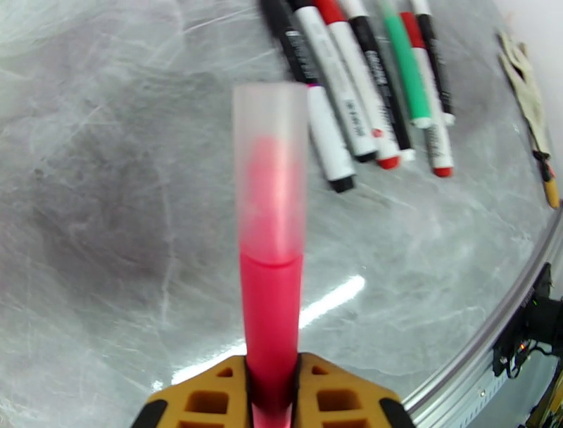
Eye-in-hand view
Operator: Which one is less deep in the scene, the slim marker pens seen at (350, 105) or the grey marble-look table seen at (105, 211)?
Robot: The grey marble-look table, by the look of it.
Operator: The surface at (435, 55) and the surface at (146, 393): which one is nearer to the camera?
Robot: The surface at (146, 393) is nearer the lens.
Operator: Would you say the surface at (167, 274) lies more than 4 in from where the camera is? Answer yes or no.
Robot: yes
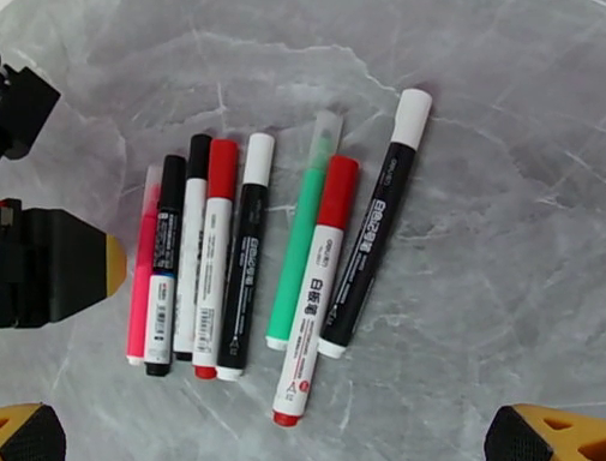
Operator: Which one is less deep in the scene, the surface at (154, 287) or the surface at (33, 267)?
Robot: The surface at (33, 267), by the look of it.
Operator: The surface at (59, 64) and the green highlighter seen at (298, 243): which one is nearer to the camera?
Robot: The green highlighter seen at (298, 243) is nearer the lens.
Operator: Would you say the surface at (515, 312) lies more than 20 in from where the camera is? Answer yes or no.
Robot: no
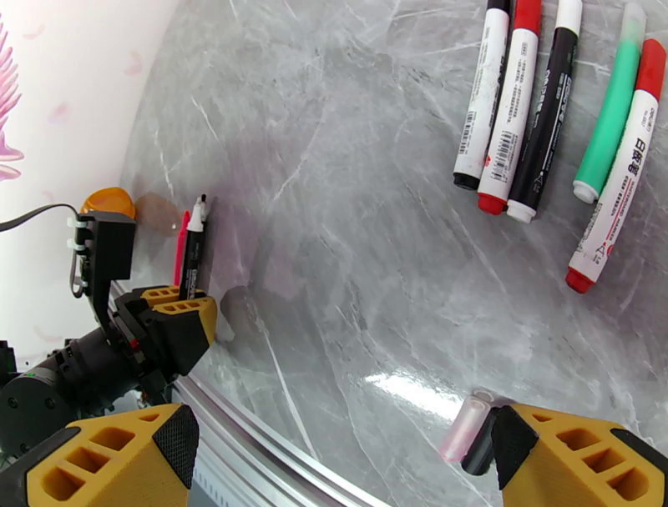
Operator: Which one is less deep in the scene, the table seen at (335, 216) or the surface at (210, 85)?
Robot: The table seen at (335, 216), by the look of it.
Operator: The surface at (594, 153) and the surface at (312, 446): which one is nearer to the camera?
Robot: The surface at (594, 153) is nearer the lens.
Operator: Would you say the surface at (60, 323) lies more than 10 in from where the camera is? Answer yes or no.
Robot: yes
